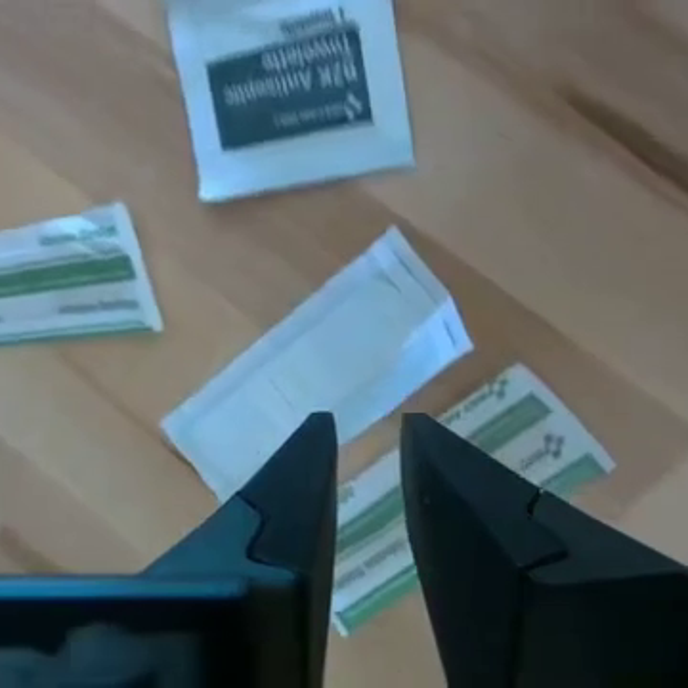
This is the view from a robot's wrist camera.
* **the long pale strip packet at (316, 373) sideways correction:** 1.2 cm left
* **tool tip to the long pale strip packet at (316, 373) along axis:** 5.0 cm
